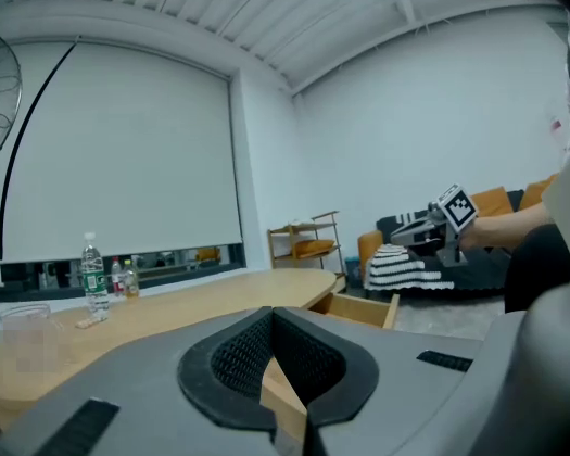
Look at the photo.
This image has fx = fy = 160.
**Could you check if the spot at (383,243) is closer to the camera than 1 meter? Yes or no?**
no

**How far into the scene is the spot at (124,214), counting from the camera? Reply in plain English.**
0.73 meters from the camera.

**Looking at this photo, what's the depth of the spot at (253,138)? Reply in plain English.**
Roughly 1.37 meters.

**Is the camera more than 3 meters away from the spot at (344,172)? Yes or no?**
no

